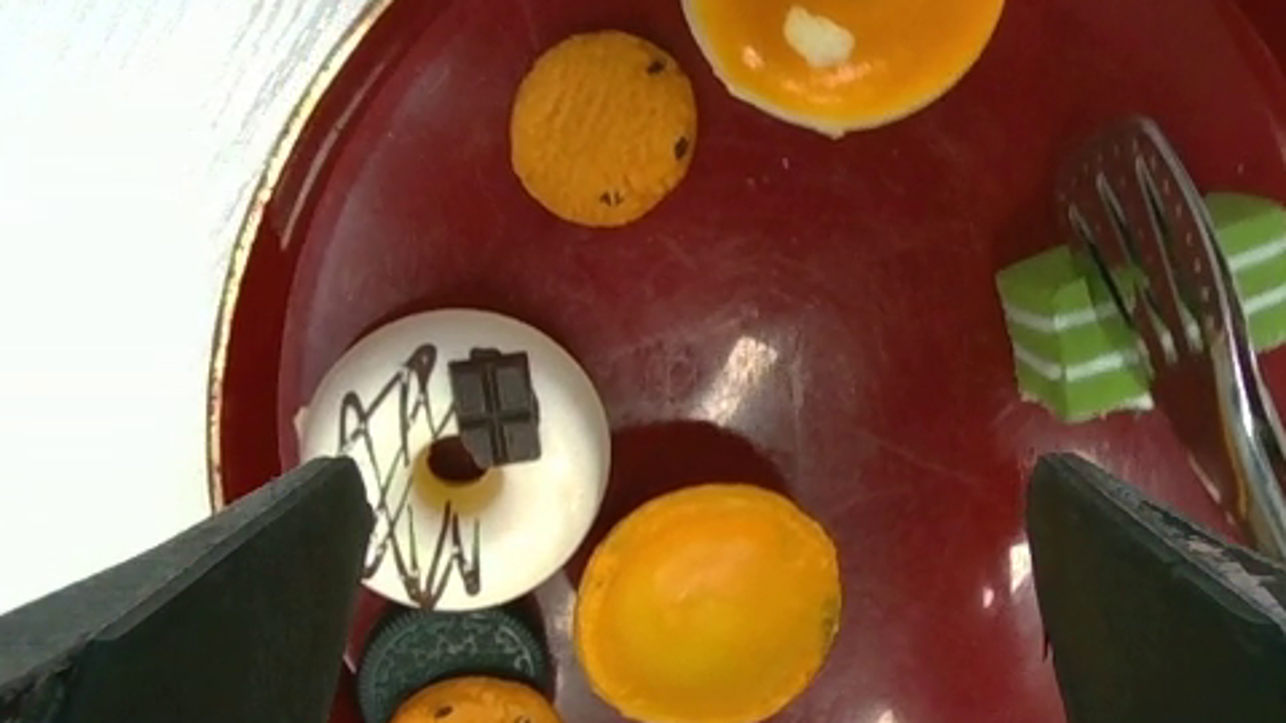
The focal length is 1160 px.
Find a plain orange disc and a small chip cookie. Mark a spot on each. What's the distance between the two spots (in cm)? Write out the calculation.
Plain orange disc: at (705, 606), depth ≈ 26.6 cm
Small chip cookie: at (604, 129), depth ≈ 25.6 cm
Difference in the image plane ≈ 11.0 cm
Depth difference = 26.6 - 25.6 = 1.0 cm
Distance = sqrt(difference in the image plane^2 + depth difference^2) = sqrt(11.0^2 + 1.0^2) = 11.0 cm
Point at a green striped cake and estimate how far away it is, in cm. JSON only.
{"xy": [1035, 330], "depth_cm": 27.9}
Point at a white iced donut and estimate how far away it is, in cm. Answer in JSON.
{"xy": [454, 456], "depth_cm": 24.8}
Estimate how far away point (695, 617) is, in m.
0.267
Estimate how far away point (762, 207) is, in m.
0.275
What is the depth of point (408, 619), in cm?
26.9
